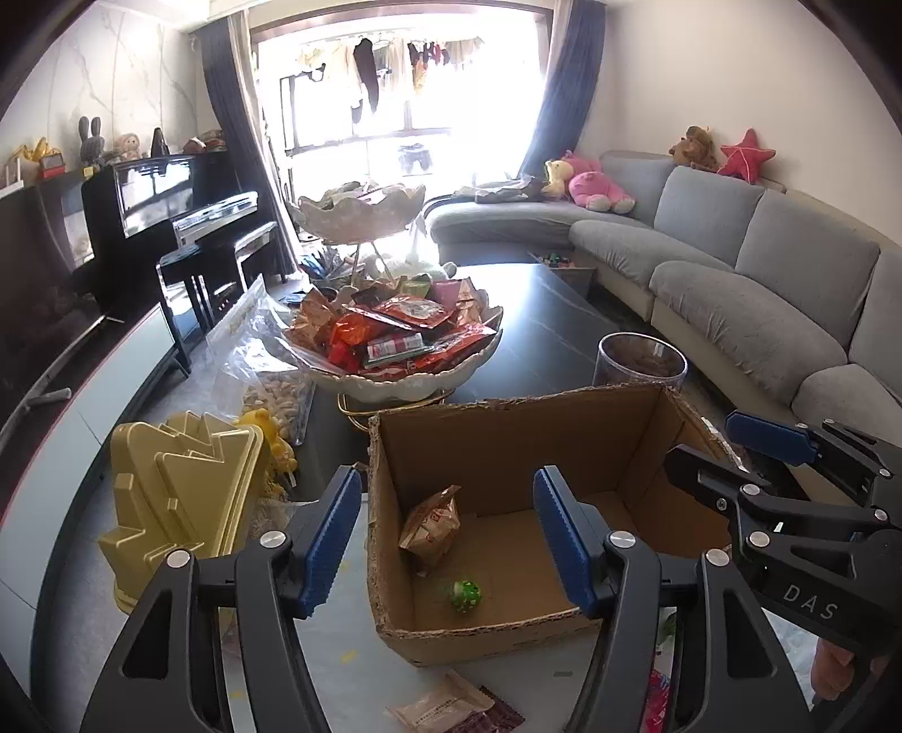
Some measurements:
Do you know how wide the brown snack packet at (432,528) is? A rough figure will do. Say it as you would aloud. four centimetres
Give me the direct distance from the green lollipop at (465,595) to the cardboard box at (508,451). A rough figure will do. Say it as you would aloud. twelve centimetres
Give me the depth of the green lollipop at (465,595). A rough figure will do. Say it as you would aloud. twenty-four centimetres
